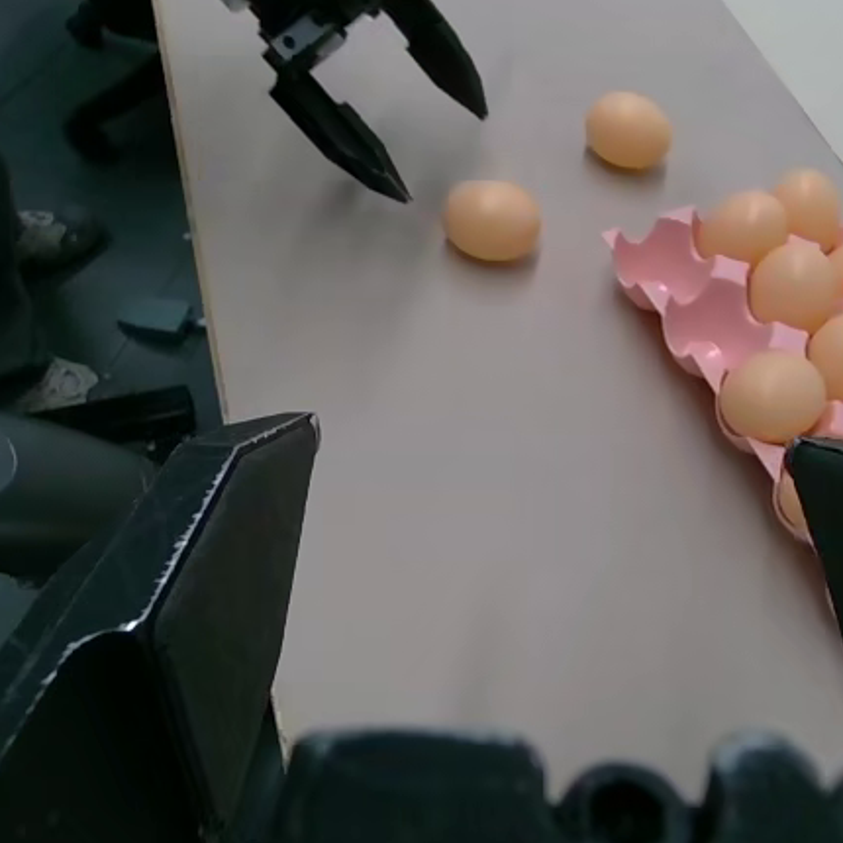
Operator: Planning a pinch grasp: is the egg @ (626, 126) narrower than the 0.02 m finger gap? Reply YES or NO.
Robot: NO
